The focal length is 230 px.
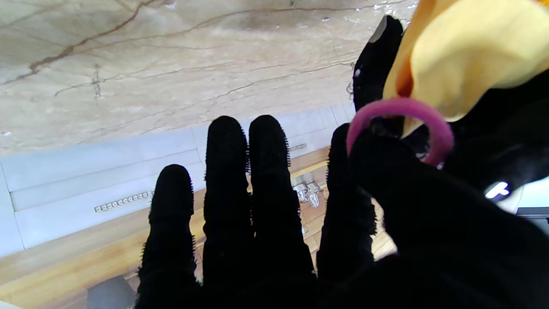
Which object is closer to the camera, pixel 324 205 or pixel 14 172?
pixel 14 172

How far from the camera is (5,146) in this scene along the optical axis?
0.852ft

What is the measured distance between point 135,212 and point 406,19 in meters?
0.448

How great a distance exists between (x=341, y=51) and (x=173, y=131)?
1.014 feet

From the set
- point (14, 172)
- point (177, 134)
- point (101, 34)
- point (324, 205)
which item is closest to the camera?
point (101, 34)

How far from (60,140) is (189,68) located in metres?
0.215

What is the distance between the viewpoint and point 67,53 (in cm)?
14.9

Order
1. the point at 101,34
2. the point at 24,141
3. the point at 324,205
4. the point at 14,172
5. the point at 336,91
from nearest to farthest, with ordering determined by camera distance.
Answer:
the point at 101,34 < the point at 24,141 < the point at 14,172 < the point at 336,91 < the point at 324,205

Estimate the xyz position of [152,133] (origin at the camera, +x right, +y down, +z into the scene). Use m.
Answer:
(-0.202, -0.034, 0.388)

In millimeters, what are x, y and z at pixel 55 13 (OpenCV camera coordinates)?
(-112, -72, 118)

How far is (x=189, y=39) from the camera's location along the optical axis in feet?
0.567

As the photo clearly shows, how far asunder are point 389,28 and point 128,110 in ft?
0.897

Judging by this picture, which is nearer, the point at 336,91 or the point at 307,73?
the point at 307,73

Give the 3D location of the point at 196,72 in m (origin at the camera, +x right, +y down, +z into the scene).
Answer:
(-0.076, -0.079, 0.227)

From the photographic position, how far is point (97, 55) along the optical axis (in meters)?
0.160

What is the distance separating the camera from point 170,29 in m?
0.156

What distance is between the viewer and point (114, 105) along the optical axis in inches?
9.53

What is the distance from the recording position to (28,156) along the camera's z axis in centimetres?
30.9

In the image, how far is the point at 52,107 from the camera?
208mm

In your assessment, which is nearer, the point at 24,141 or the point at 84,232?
the point at 24,141

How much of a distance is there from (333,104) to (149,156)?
44.6 centimetres

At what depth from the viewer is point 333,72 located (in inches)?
13.88

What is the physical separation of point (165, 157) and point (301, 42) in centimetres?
30.4
